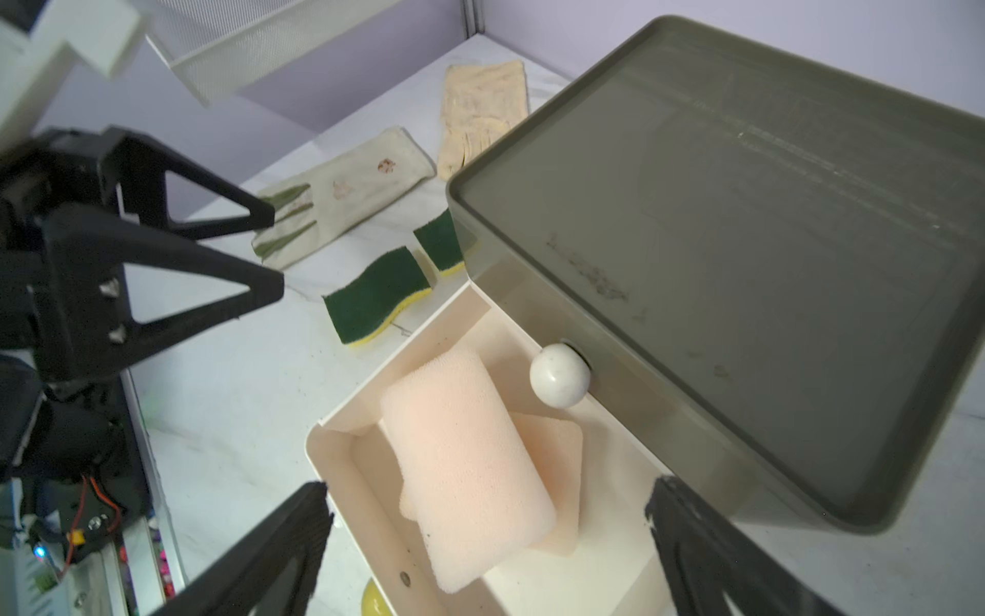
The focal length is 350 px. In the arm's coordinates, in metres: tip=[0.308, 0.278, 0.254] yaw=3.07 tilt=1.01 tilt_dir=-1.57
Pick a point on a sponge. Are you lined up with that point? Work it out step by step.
Sponge: at (465, 459)
Where the gripper would land, going straight down: (508, 512)
Offset right in the picture ≈ -0.025 m
Offset up in the picture ≈ 0.025 m
Picture right, in the arm's axes = (cos(yaw), sin(yaw)) = (cos(3.07), sin(3.07)) = (-0.997, 0.072)
Picture up, in the arm's axes = (-sin(yaw), cos(yaw)) = (-0.072, -0.997)
Move = offset right * picture right + offset up * picture up = -0.025 * (-0.997, 0.072) + 0.025 * (-0.072, -0.997) = (0.023, -0.027) m
Goal = tip + move = (0.308, 0.278) + (0.023, -0.027) = (0.331, 0.251) m
Distance to move = sqrt(0.023^2 + (-0.027)^2) = 0.035 m
Lined up (within 0.02 m)? 0.035 >= 0.02, so no
